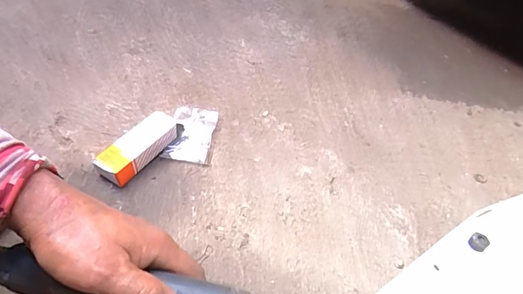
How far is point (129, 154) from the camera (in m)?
0.586
